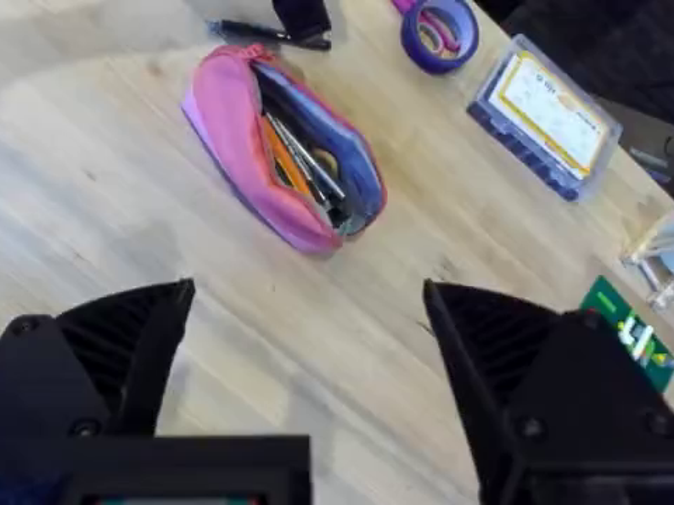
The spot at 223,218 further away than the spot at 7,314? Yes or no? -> Yes
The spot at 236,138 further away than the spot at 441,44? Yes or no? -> No
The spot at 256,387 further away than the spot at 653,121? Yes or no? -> No
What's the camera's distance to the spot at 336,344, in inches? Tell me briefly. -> Around 20.7 inches.
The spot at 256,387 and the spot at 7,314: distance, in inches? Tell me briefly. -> roughly 8.8 inches
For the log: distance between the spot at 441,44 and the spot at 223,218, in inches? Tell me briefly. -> About 14.6 inches.
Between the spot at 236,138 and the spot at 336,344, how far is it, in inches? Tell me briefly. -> Just about 8.9 inches.
